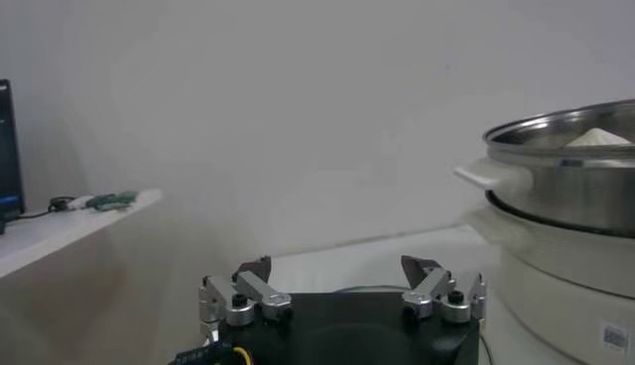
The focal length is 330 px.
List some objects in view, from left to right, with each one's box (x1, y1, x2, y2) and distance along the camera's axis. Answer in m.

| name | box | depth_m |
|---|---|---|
| black monitor | [0, 79, 25, 220] | 0.573 |
| black cable | [12, 196, 75, 220] | 0.563 |

